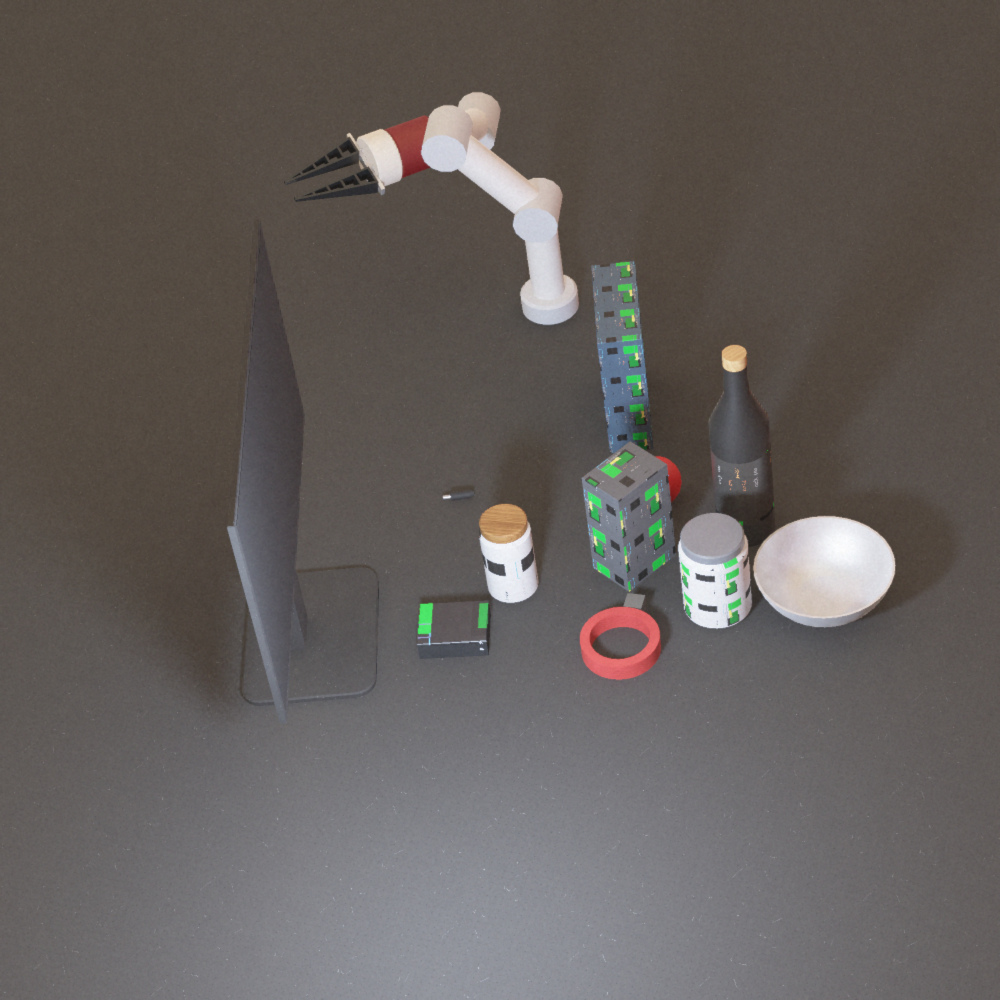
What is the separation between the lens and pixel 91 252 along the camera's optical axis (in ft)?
12.852

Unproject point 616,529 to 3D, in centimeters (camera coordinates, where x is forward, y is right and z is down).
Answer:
(321.7, 14.6, 3.7)

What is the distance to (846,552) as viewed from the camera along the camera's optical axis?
10.704 ft

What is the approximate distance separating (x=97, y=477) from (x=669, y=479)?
80.3 cm

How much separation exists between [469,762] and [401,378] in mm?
716

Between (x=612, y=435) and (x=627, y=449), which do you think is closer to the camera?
(x=627, y=449)

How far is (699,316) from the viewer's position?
11.977ft

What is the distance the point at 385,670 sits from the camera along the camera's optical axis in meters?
3.240

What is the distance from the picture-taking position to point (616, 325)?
3355 millimetres

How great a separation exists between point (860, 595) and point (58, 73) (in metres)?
1.781

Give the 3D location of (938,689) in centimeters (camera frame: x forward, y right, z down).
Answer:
(311.4, 53.0, 22.9)

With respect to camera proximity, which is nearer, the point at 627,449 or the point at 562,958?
the point at 562,958

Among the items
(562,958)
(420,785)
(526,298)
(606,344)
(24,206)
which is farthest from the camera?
(24,206)

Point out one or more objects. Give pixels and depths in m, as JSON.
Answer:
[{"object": "box", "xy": [454, 629], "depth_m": 3.238}]

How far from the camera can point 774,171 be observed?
386.5 centimetres

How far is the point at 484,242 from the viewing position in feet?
12.549

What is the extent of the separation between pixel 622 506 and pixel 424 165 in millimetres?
723

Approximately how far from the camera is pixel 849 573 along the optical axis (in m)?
3.257
